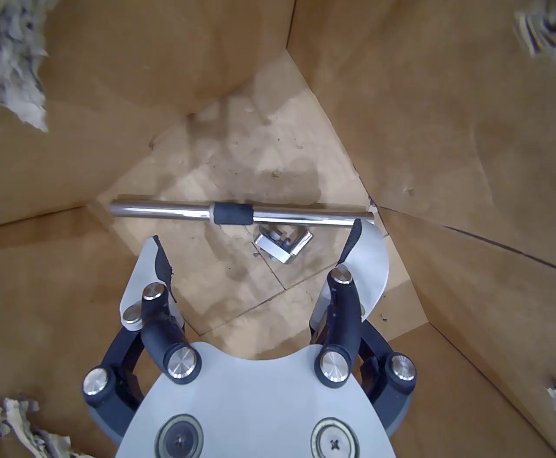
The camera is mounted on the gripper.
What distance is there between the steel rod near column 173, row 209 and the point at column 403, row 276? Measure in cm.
It comes to 23.7 centimeters.
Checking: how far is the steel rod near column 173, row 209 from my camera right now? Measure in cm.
It's roughly 18.9 centimeters from the lens.
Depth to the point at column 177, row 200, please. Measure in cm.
19.4 centimeters.
